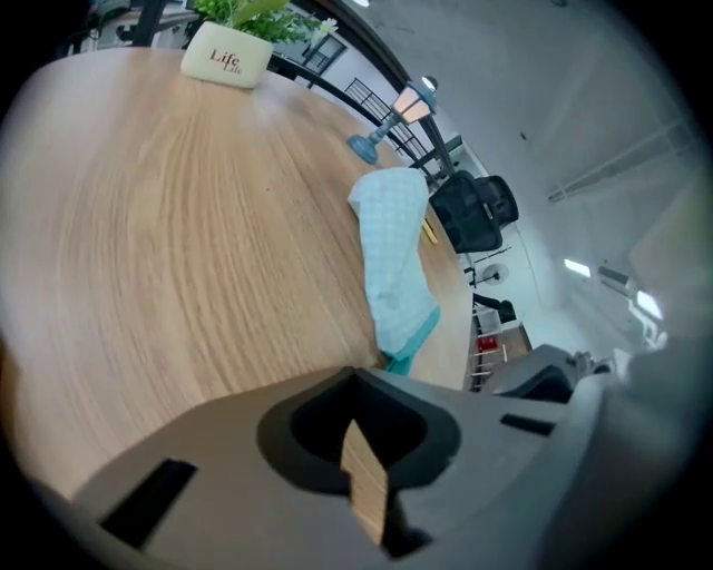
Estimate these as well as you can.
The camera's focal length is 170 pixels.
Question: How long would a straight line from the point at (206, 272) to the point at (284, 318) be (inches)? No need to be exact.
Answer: About 2 inches

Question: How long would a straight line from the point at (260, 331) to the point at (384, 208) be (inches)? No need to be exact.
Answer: About 5 inches

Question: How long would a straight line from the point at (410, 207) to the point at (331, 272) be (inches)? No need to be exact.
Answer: About 4 inches

